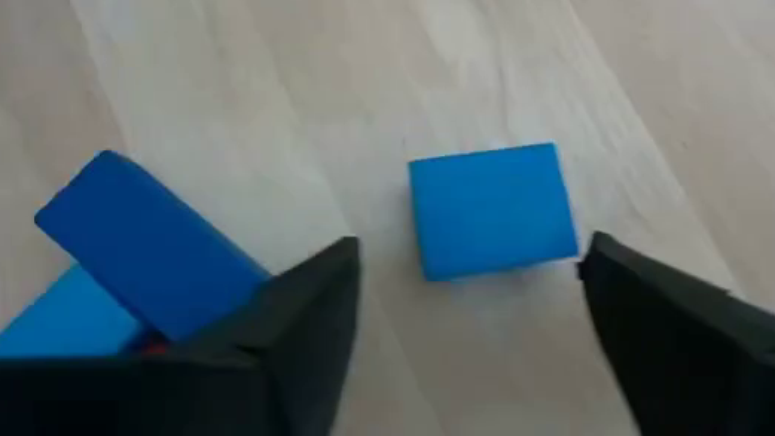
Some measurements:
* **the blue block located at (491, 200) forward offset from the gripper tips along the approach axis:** 1.3 cm
